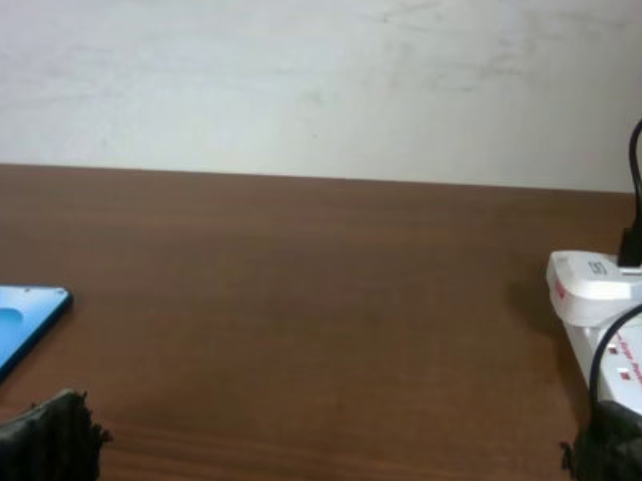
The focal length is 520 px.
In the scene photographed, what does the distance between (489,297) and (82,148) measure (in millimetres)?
528

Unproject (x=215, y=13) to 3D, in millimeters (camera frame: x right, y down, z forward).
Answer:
(-113, -247, 561)

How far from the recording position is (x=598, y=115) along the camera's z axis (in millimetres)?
561

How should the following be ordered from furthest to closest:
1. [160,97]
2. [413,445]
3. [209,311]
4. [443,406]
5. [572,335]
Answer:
[160,97]
[209,311]
[572,335]
[443,406]
[413,445]

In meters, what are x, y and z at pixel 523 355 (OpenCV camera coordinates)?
(0.142, 0.081, 0.356)

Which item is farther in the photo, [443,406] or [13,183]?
[13,183]

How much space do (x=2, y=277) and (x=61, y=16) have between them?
31.3cm

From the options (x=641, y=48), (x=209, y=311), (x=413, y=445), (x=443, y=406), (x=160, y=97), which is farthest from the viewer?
(x=160, y=97)

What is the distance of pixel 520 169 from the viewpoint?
0.603 m

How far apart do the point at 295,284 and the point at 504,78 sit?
1.083 feet

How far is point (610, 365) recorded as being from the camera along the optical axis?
0.310 m

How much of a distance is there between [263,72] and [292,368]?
1.200ft

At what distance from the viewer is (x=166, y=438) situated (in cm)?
30.2

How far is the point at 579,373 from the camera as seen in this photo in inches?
13.44

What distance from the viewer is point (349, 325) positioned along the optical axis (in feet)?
1.275

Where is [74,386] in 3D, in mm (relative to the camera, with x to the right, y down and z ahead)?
(-159, 94, 340)

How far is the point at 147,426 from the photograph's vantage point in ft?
1.017

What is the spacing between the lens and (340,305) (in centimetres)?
41.1

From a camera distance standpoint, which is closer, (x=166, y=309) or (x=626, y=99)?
(x=166, y=309)

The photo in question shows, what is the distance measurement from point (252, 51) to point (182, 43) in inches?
3.14

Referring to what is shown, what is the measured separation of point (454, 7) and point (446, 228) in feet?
0.758

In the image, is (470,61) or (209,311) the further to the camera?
(470,61)

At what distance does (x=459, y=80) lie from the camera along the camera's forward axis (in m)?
0.562
